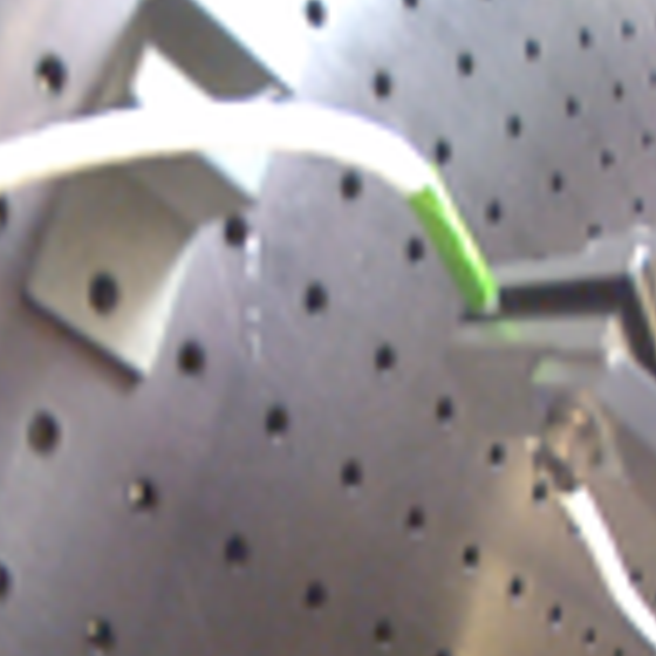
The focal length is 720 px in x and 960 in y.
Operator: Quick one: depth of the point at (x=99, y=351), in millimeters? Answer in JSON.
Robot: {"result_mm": 144}
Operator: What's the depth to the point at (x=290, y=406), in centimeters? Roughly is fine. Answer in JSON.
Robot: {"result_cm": 17}
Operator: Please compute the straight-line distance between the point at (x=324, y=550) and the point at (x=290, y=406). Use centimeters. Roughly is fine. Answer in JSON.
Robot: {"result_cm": 3}
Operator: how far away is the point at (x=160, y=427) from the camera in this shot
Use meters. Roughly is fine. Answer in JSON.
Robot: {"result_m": 0.15}
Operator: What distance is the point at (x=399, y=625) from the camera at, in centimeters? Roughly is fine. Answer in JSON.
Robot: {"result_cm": 19}
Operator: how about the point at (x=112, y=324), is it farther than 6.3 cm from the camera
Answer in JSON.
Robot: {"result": true}
